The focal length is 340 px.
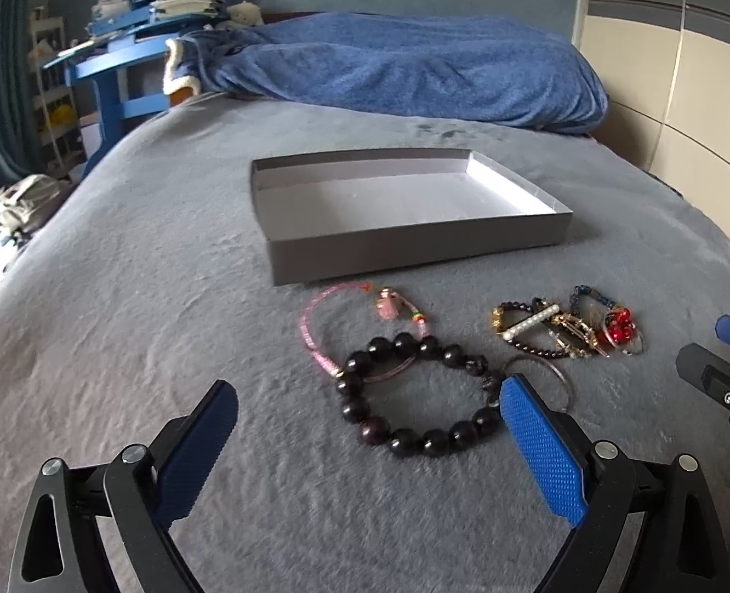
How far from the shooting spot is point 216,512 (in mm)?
115

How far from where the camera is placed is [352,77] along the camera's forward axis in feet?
2.591

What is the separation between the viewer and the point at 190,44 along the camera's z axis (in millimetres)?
656

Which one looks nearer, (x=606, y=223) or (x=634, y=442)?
(x=634, y=442)

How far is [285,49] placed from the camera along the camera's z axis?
2.525ft

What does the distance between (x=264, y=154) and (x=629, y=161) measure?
1654 millimetres

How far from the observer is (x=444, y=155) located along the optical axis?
0.395 metres

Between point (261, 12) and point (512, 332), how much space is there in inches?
69.82

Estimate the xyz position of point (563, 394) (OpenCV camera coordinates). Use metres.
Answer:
(0.118, 0.059, 0.170)

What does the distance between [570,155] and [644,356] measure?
0.658 meters

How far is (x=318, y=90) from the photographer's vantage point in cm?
80.0

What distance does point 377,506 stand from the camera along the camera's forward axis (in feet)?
0.412

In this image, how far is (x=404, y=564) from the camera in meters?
0.104

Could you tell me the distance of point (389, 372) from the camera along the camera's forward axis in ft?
0.598

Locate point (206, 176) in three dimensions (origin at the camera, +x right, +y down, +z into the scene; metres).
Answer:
(-0.203, -0.152, 0.378)

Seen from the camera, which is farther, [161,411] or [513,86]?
[513,86]

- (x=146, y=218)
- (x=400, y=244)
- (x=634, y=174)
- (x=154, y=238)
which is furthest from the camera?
(x=634, y=174)

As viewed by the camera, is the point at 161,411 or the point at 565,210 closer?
the point at 161,411

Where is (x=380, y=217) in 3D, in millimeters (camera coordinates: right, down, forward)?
(15, -74, 312)

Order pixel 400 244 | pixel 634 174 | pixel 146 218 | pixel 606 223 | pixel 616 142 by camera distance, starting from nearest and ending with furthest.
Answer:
pixel 400 244 < pixel 146 218 < pixel 606 223 < pixel 634 174 < pixel 616 142

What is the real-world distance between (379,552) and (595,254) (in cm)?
34.2

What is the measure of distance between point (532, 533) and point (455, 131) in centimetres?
70.6
